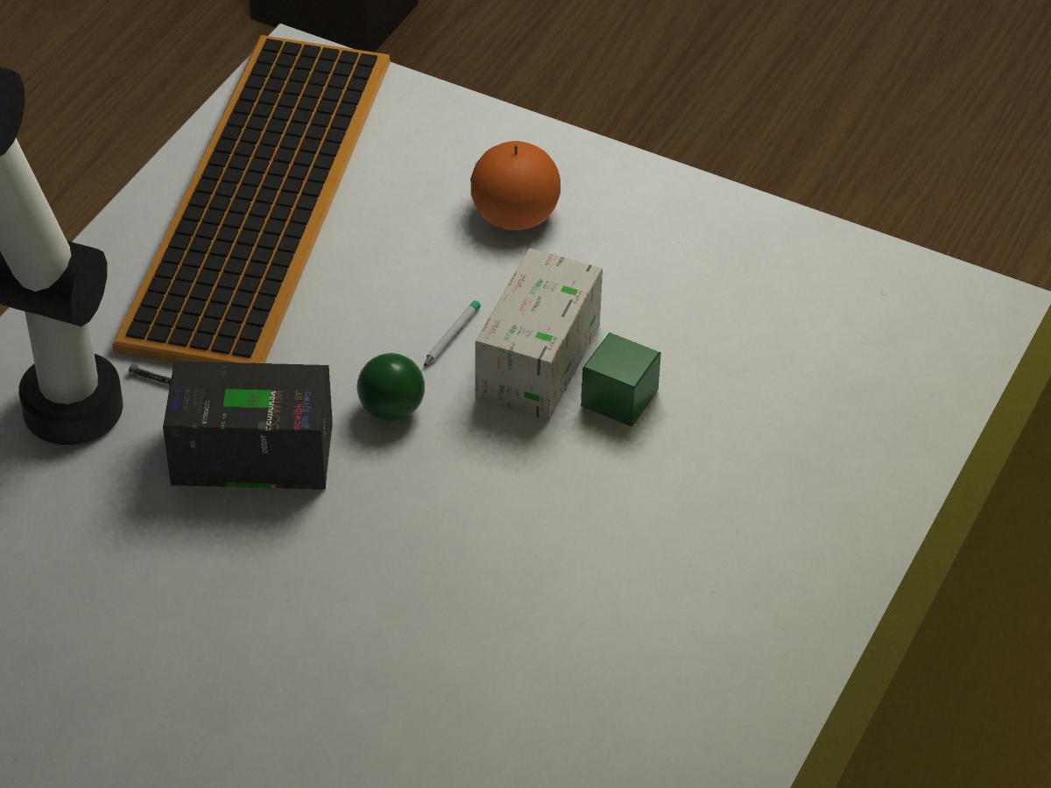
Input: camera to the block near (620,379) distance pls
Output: 2.05 m
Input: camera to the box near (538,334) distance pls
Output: 2.05 m
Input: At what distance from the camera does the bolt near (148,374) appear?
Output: 2.10 m
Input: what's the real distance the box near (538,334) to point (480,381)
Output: 0.07 m
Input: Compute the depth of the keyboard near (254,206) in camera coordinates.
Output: 2.24 m
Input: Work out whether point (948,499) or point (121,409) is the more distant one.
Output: point (121,409)
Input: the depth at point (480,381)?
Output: 2.08 m
